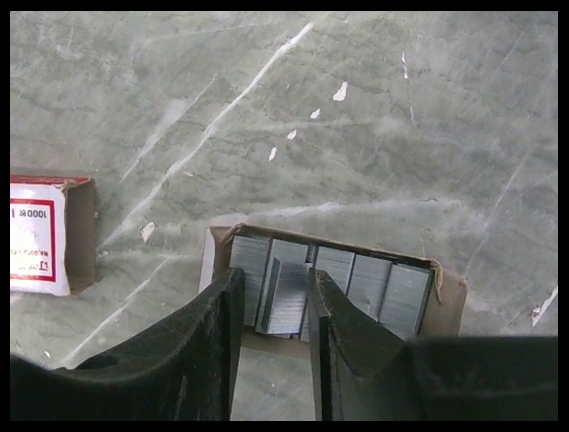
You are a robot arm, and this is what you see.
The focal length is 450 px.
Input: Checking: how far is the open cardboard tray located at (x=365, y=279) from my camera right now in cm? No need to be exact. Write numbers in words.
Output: Fifteen centimetres.
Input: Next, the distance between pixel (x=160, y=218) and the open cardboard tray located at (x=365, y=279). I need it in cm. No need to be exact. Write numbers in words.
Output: Seven centimetres.
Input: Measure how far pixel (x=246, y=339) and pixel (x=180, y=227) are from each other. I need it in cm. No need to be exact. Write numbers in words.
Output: Five centimetres.
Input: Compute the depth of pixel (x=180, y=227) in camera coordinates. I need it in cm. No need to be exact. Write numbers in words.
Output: Sixteen centimetres.
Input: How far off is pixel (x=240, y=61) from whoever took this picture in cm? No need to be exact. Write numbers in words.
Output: Fifteen centimetres.
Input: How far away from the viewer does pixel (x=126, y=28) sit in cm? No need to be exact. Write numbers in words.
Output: Fifteen centimetres.
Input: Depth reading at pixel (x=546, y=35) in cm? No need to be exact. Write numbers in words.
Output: Fourteen centimetres.
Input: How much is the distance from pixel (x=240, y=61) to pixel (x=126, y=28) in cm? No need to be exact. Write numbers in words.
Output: Four centimetres.
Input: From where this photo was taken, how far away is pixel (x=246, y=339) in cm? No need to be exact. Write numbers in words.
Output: Sixteen centimetres.
